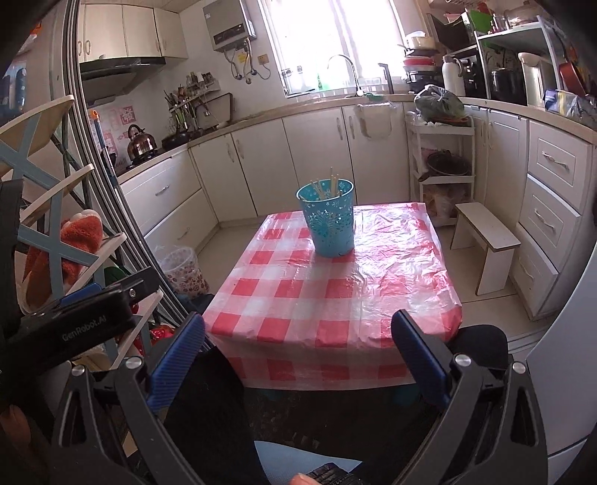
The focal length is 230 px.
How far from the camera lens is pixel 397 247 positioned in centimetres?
52.1

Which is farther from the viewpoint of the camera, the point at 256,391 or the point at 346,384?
the point at 256,391

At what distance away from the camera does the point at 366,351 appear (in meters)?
0.34

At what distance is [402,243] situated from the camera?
1.731 feet

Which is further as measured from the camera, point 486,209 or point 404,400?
point 486,209

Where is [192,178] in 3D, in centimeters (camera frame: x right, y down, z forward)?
(-78.7, -53.1, 152.2)

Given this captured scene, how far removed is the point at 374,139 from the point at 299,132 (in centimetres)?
46.0

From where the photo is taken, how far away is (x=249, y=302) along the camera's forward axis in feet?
1.58

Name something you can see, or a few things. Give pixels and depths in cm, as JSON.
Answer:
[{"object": "table", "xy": [332, 313], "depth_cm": 41.0}]

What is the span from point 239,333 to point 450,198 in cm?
127.3

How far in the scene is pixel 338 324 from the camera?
0.39m

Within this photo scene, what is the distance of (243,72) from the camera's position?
1.48 m

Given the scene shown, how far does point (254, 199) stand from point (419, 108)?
125.8 centimetres

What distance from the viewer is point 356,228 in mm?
630

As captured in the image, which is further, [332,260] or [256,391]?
[256,391]

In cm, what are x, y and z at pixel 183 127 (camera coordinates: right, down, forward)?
(-103.2, -110.6, 166.3)

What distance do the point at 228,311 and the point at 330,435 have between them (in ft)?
1.65

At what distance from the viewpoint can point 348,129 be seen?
1.21m
